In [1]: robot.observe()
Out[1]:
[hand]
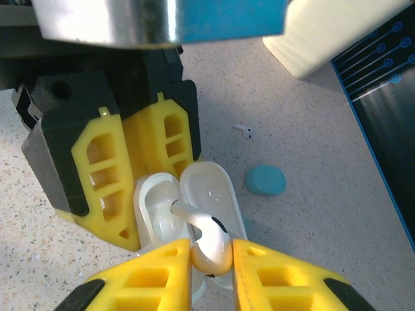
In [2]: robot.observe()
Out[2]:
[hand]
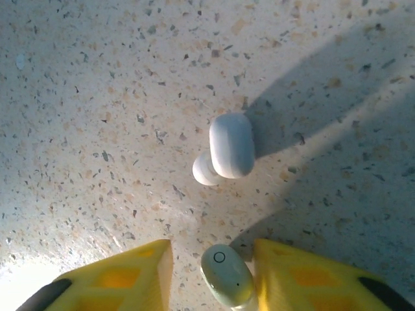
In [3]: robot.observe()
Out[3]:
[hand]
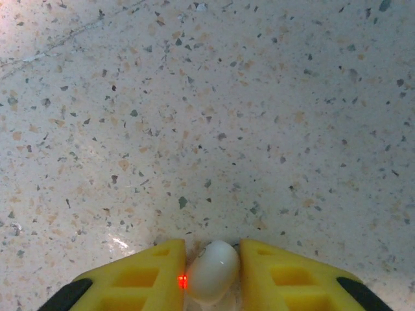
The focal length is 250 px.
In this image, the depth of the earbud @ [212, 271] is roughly eight centimetres.
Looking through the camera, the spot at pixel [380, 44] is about nine centimetres away.
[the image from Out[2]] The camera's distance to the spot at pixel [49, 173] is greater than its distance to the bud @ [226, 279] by five centimetres.
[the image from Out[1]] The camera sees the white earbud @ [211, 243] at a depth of eight centimetres.
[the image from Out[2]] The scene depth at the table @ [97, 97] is eleven centimetres.
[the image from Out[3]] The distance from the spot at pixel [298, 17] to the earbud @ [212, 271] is ten centimetres.
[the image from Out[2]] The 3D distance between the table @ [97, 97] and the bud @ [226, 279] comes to nine centimetres.
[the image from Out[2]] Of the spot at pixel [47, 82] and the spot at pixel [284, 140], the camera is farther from the spot at pixel [47, 82].
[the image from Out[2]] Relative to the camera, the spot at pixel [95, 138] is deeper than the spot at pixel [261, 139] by three centimetres.
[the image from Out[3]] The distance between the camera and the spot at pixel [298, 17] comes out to nine centimetres.
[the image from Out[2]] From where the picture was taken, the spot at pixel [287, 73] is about eight centimetres away.
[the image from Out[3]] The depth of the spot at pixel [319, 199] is nine centimetres.
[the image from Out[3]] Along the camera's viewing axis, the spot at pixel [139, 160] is ten centimetres out.
